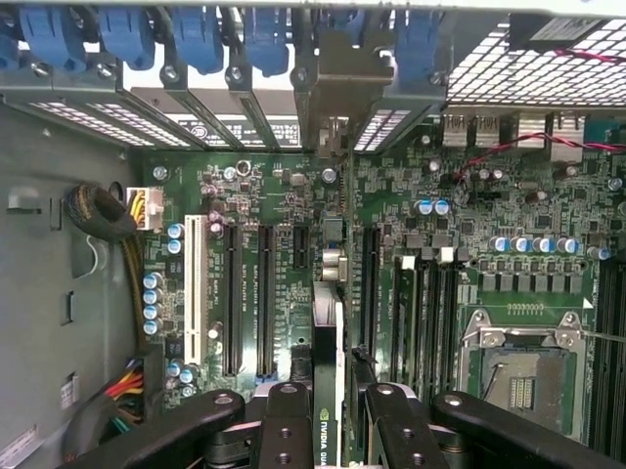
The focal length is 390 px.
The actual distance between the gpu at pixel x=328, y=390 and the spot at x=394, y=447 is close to 0.050 m.
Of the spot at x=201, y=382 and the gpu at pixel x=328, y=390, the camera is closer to the gpu at pixel x=328, y=390.
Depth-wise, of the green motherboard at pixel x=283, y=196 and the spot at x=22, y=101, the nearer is the spot at x=22, y=101.
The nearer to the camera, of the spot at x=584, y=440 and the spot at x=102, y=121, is the spot at x=102, y=121.
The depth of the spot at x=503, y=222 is 0.228 m.
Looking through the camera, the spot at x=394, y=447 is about 0.078 m away.
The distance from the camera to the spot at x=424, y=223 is 0.228 m.
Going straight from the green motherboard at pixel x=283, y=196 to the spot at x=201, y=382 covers 0.123 m.
